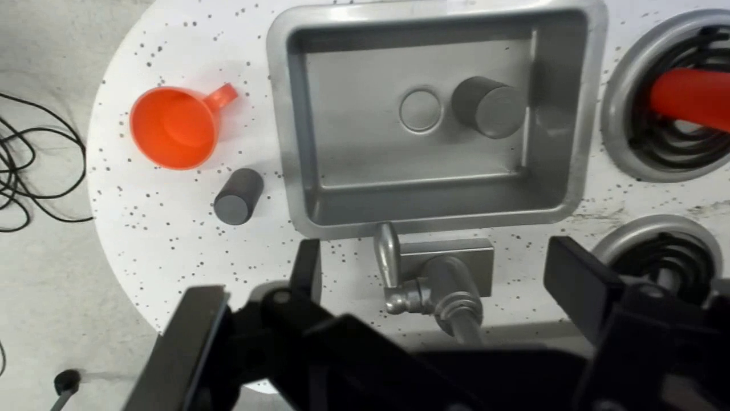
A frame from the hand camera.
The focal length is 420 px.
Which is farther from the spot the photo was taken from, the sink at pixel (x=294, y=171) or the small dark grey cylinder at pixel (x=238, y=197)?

sink

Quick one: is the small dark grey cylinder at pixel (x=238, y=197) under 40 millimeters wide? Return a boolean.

True

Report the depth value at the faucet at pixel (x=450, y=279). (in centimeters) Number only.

32.4

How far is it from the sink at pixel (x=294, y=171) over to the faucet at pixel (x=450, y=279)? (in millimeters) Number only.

151

